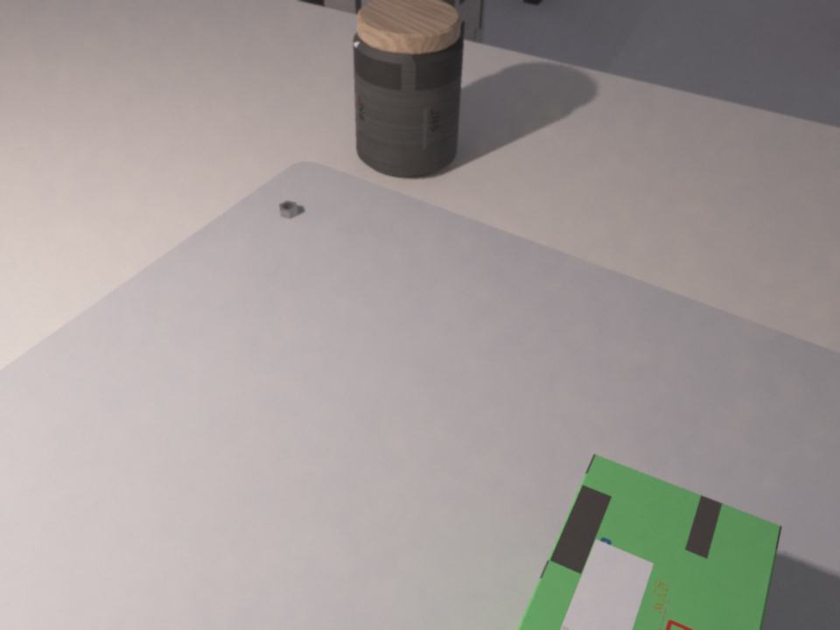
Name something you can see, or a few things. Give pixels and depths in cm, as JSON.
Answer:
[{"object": "jar", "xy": [407, 86], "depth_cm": 59.6}]

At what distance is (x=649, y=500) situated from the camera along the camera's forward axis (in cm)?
32.0

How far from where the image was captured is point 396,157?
2.089 feet

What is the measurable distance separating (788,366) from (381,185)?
325 millimetres

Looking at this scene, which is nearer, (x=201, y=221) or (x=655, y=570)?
(x=655, y=570)

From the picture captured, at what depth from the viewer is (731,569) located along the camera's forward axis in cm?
29.8

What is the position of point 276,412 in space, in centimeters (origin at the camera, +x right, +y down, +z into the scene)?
(-8.2, 5.6, 46.6)

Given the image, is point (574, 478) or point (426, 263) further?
point (426, 263)

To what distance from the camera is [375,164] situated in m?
0.649

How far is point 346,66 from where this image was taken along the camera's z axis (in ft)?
2.637

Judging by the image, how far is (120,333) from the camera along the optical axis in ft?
1.677

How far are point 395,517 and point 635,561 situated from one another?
148 millimetres

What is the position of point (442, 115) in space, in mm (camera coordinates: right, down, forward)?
(17, -152, 622)

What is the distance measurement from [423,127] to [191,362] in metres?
0.255

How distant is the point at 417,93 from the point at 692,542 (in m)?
0.399

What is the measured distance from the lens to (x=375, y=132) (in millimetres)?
630

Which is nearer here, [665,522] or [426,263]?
[665,522]

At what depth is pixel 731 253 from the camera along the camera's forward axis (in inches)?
23.27
